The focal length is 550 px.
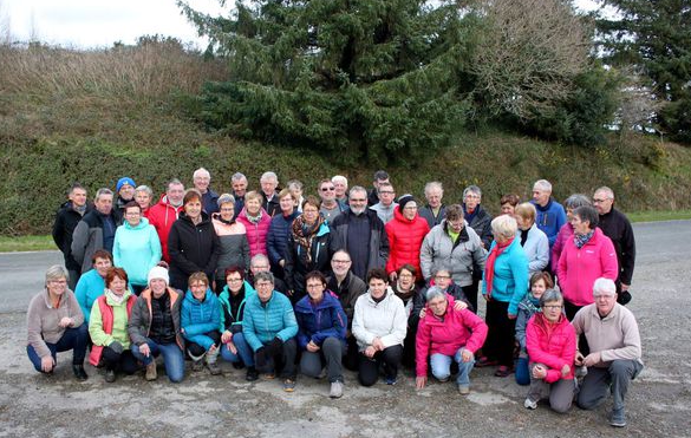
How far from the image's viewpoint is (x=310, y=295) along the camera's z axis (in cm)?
592

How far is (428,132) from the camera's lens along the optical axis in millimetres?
17091

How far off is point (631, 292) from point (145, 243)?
7941 mm

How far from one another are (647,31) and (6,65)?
28.8 m

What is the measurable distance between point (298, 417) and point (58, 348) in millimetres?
2864

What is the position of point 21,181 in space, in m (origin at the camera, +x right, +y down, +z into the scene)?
(-8.96, -1.05, 15.24)

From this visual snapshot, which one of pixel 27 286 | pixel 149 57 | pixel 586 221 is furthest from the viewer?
pixel 149 57

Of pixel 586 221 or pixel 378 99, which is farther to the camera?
pixel 378 99

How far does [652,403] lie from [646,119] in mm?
26109

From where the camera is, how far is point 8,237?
14523mm

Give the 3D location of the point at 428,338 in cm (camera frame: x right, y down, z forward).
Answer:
(88, 126, 583)

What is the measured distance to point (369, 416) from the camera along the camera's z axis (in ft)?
16.3

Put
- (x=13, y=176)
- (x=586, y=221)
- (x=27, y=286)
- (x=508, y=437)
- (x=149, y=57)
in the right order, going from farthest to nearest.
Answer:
(x=149, y=57) → (x=13, y=176) → (x=27, y=286) → (x=586, y=221) → (x=508, y=437)

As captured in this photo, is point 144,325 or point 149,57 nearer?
point 144,325

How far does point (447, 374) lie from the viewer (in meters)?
5.73

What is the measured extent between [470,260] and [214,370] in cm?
311

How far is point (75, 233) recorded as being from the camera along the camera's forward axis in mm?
6555

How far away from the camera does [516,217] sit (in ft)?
20.2

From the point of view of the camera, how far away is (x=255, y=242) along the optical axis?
22.4 feet

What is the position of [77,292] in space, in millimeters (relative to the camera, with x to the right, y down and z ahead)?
(-2966, 810, 6078)

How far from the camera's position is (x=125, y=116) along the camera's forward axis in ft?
59.8

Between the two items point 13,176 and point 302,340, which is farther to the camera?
point 13,176

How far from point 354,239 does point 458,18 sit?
12772 mm
